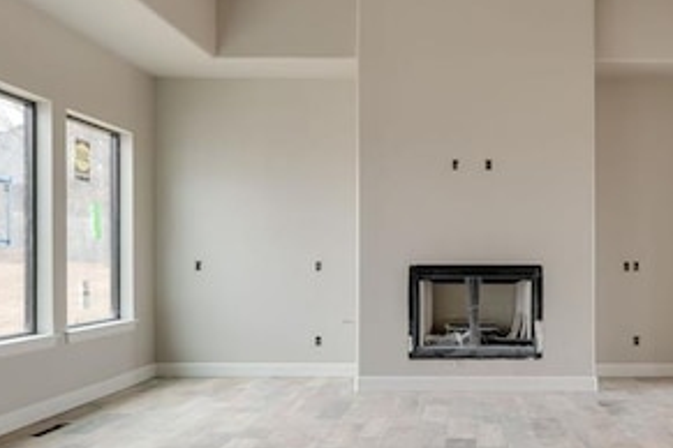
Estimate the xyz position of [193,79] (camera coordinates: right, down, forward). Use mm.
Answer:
(-1284, -1336, 7615)

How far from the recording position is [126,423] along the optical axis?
17.5ft

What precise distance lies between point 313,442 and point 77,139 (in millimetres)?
3350

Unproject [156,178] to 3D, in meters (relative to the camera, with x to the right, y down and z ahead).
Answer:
(-1.62, -0.40, 7.61)

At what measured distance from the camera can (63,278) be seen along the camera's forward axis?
6.02m

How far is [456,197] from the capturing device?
630cm

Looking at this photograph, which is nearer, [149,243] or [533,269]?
[533,269]

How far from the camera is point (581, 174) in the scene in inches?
240

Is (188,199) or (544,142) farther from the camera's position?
(188,199)

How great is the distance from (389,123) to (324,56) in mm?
844

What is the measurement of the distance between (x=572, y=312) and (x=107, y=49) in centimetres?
433

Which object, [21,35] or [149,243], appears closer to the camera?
[21,35]

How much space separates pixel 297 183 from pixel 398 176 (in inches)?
51.9

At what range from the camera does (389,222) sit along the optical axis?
251 inches

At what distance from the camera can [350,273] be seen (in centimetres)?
730

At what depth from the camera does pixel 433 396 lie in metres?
5.95

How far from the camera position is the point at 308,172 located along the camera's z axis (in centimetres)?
737

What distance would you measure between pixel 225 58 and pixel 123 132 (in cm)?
112

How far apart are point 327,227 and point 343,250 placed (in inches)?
10.3

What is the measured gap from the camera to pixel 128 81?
7130 millimetres

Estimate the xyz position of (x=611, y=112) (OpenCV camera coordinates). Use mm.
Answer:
(2596, -1063, 6986)
